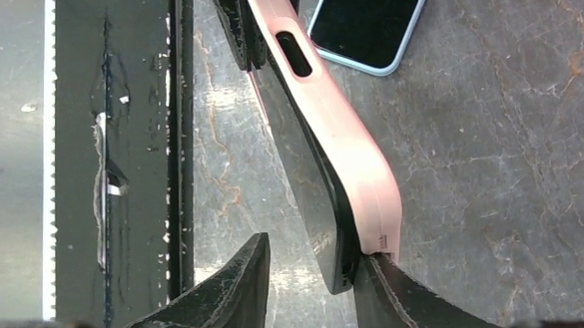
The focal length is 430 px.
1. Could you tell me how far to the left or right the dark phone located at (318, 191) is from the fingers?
That's 0.1 inches to the right.
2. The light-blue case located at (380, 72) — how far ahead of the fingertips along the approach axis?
The light-blue case: 7.7 inches.
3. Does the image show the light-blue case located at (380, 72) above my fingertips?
Yes.
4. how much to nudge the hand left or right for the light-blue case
Maybe 2.1 inches to the right.
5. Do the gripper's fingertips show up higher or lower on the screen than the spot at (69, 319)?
The gripper's fingertips are higher in the picture.
